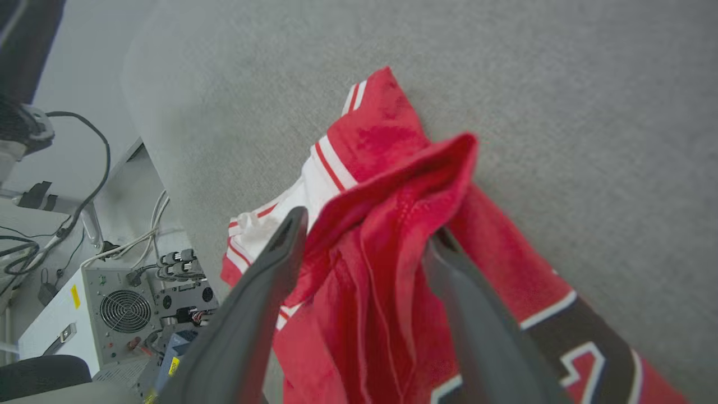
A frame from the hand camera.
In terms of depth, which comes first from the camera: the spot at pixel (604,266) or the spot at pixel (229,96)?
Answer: spot at pixel (604,266)
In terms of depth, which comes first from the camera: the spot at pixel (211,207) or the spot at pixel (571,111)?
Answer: spot at pixel (571,111)
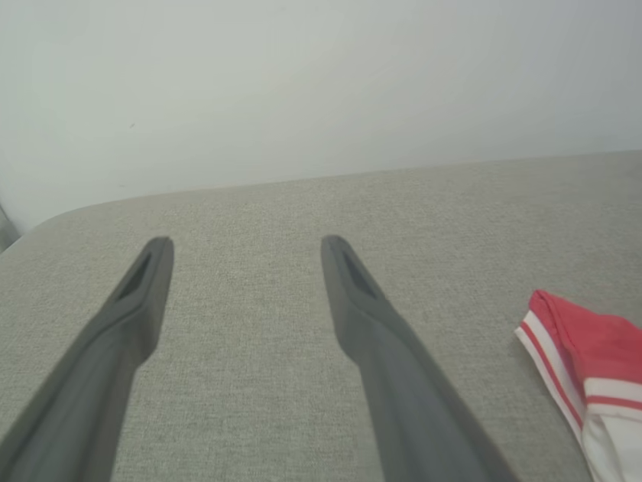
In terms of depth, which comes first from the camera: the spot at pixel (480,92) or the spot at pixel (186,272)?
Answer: spot at pixel (186,272)
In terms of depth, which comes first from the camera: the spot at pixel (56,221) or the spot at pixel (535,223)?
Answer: spot at pixel (535,223)
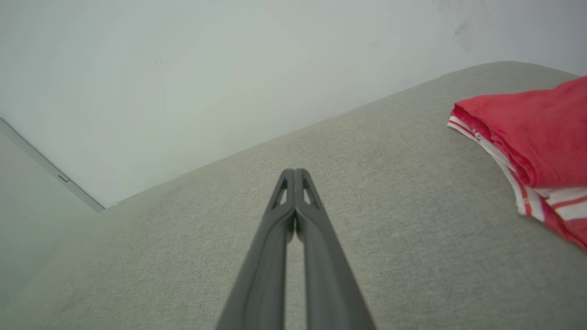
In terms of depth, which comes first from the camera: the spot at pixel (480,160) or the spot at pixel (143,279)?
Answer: spot at pixel (480,160)
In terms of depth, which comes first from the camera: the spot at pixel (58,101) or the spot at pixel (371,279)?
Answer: spot at pixel (371,279)
